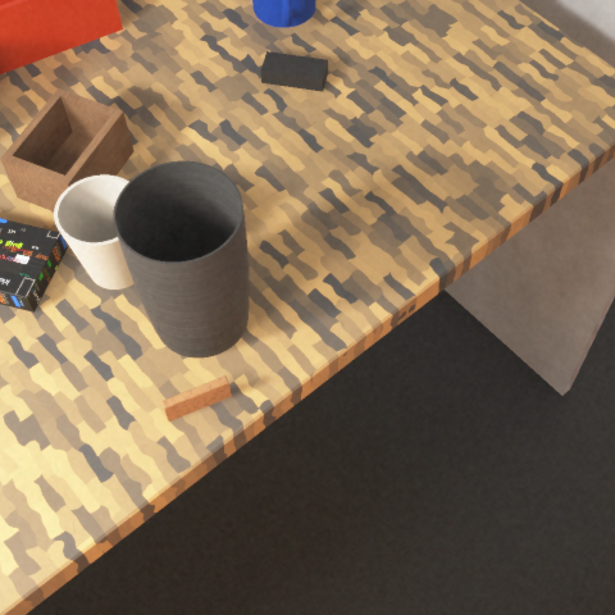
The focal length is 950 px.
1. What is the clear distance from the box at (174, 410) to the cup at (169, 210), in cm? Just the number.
3
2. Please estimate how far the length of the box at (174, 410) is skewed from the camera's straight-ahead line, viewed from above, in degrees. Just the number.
68
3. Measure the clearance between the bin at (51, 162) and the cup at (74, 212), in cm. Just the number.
3
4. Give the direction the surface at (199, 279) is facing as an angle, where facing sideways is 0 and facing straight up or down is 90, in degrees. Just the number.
1
